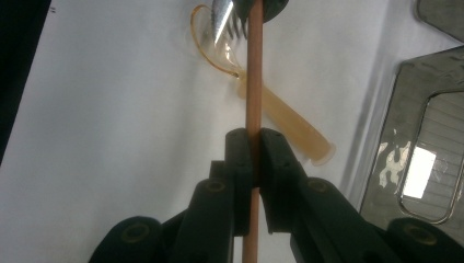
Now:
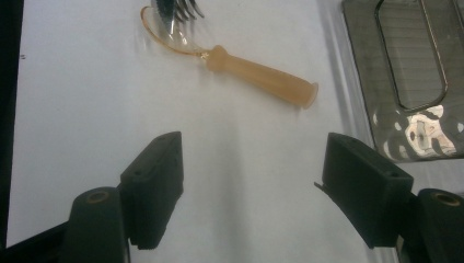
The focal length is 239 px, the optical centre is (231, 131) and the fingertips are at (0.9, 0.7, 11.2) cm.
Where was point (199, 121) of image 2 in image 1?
[209, 139]
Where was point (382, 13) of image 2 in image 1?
[434, 102]
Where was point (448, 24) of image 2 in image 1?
out of view
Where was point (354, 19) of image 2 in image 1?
[404, 86]
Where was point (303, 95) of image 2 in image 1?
[317, 152]
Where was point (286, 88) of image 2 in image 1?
[304, 140]
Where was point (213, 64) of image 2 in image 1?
[244, 91]
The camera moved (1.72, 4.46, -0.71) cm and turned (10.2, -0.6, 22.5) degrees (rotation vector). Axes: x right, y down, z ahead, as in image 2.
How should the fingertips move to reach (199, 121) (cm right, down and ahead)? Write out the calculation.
Match in image 1: (209, 139)
Lens distortion: small
Corrected for the turn = (209, 139) rotated by (-10.2, 0.6, -22.5) degrees = (224, 189)
Shift in y = 189 - 121 = 68 px
Pixels from centre = 189 - 131 = 58 px
Depth = (focal length * move down - pixels from centre * move ahead) / shift = (239 * 4.46 - 58 * (-0.71)) / 68 = (1065.94 - (-41.18)) / 68 = 1107.12 / 68 = 16.3 cm
Right of the camera = (x - centre x) * depth / focal length = (199 - 231) * 16.3 / 239 = -2.2 cm
Down from the camera = (y - centre y) * depth / focal length = (121 - 131) * 16.3 / 239 = -0.7 cm
From the fingertips = (right, down, depth) - fingertips = (-2.2, -0.7, 16.3) - (0.9, 0.7, 11.2) = (-3.1, -1.4, 5.1) cm
Between the fingers? no
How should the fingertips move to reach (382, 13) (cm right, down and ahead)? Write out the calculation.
Match in image 1: (434, 102)
Lens distortion: small
Corrected for the turn = (434, 102) rotated by (-10.2, 0.6, -22.5) degrees = (413, 70)
Shift in y = 70 - 13 = 57 px
Pixels from centre = 70 - 131 = -61 px
Depth = (focal length * move down - pixels from centre * move ahead) / shift = (239 * 4.46 - (-61) * (-0.71)) / 57 = (1065.94 - 43.31) / 57 = 1022.63 / 57 = 17.9 cm
Right of the camera ≈ 11.5 cm
Down from the camera ≈ -8.9 cm
From the fingertips = (right, down, depth) - fingertips = (11.5, -8.9, 17.9) - (0.9, 0.7, 11.2) = (10.6, -9.6, 6.7) cm
Between the fingers? no
